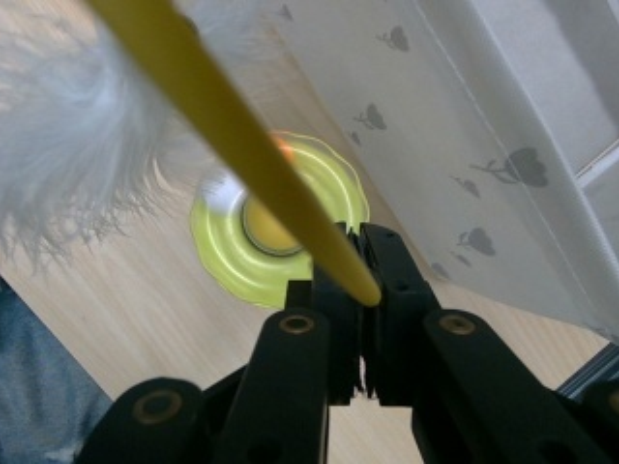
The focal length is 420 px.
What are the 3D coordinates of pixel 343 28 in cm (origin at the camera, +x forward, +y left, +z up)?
(23.1, -1.9, 11.2)

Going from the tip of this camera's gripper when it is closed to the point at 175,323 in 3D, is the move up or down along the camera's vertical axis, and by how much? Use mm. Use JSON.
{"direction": "down", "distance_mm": 64}

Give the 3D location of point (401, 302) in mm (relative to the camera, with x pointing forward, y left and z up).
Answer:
(79, -17, -13)

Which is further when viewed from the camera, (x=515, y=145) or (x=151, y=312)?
(x=151, y=312)

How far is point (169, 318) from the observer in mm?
331

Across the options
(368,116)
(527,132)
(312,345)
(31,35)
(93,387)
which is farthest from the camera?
(93,387)

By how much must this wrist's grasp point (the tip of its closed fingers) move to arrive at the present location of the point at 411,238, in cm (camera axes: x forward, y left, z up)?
(24.4, -7.6, 0.3)

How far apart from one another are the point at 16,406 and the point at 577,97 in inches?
21.25

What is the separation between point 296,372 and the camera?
0.062m

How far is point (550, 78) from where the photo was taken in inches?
14.48

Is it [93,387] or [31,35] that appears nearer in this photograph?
[31,35]

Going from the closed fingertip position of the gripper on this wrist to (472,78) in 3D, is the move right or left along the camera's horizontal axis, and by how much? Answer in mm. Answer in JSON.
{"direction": "right", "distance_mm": 55}

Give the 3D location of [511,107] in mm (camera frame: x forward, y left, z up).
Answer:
(160, -78, 48)

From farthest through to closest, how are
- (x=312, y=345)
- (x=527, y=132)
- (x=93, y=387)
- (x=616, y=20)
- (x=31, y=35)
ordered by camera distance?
(x=616, y=20) → (x=93, y=387) → (x=31, y=35) → (x=527, y=132) → (x=312, y=345)

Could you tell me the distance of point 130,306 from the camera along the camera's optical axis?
1.068ft

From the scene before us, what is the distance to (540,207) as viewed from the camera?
0.585 ft

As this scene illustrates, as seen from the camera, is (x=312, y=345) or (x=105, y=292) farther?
(x=105, y=292)

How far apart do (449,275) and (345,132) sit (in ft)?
0.460

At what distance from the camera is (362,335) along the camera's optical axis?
0.089 meters

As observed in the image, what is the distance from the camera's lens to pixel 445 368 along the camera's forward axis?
0.063 m

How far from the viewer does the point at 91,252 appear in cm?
31.8

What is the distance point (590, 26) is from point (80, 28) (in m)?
0.427

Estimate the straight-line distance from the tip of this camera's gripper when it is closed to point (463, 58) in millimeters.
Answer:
106

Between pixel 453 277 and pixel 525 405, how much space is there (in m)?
0.292

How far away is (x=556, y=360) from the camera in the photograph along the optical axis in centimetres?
39.6

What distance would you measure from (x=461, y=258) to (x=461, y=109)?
0.134 metres
